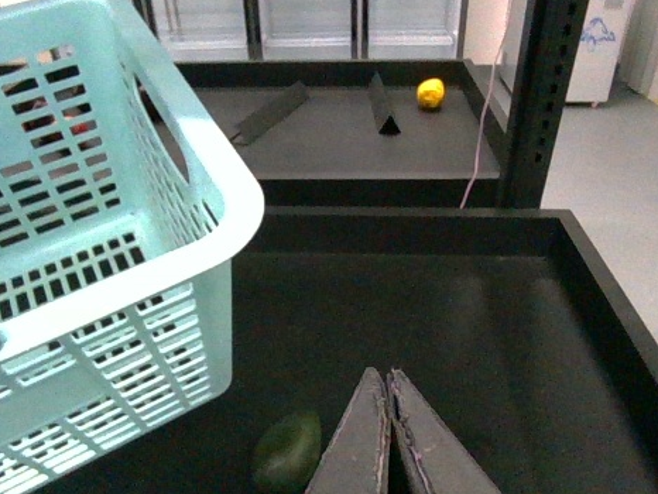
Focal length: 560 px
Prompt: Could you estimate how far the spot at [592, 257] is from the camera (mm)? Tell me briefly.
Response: Along the camera's viewing axis, the spot at [592, 257] is 737 millimeters out.

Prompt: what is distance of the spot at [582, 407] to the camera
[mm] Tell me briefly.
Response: In camera coordinates, the spot at [582, 407] has a depth of 604 millimeters.

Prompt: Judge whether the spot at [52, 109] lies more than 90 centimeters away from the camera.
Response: No.

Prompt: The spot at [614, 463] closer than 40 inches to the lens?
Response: Yes.

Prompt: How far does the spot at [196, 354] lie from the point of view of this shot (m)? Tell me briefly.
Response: The spot at [196, 354] has a depth from the camera of 0.31 meters.

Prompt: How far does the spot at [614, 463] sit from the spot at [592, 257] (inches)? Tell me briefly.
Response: The spot at [592, 257] and the spot at [614, 463] sit about 11 inches from each other.

